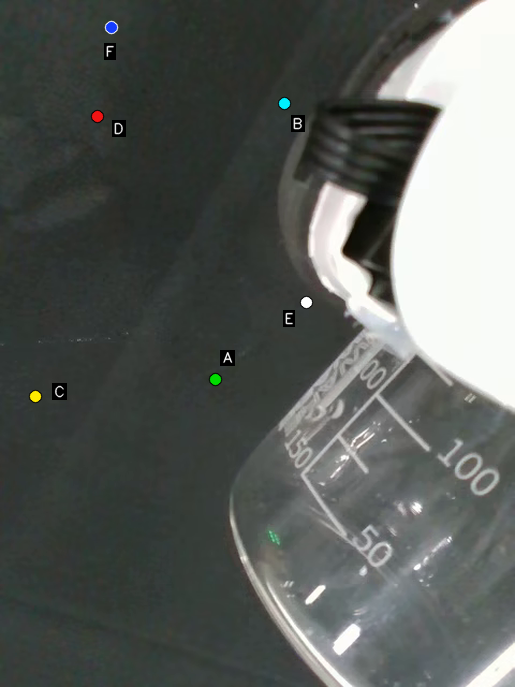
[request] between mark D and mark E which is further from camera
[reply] Of the two, mark D and mark E, the farther is mark E.
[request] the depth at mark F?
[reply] Seen from the camera, mark F lies at a depth of 0.222 m.
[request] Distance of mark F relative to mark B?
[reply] The direct distance between mark B and mark F works out to 0.064 m.
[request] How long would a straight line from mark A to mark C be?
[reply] The straight-line distance between mark A and mark C is 0.078 m.
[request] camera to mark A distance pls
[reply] Looking through the camera, mark A is about 0.292 m away.
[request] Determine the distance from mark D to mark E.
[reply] A string stretched from mark D to mark E would measure 0.109 m.
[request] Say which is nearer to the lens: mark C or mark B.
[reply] Of the two, mark C and mark B, the one nearest the camera is mark B.
